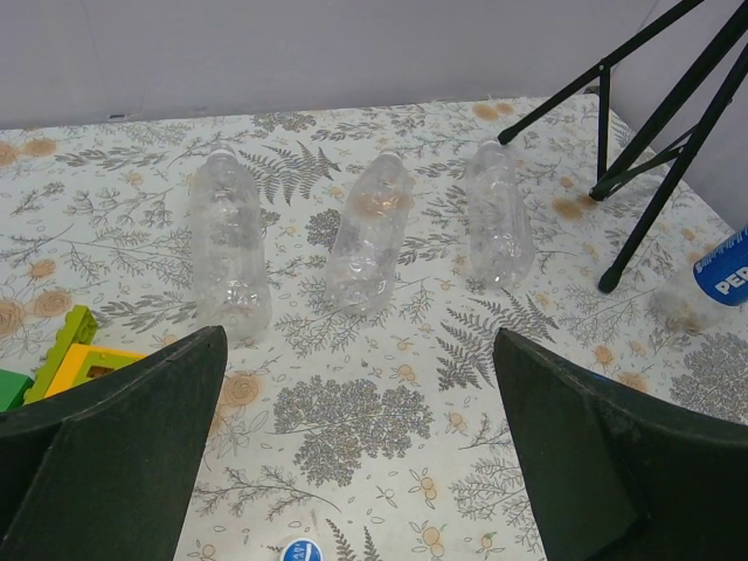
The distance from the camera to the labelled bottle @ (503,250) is 19.3 in.
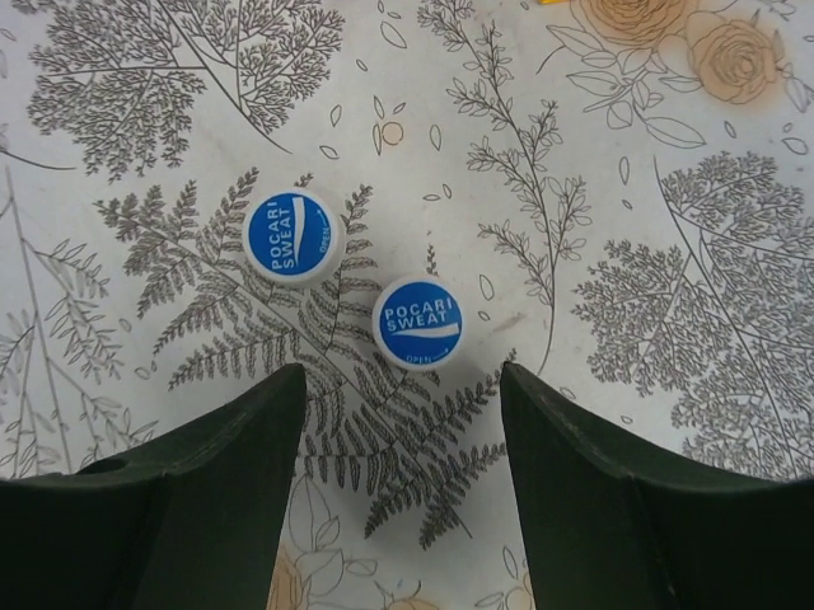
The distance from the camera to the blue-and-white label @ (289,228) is 5.8 in.
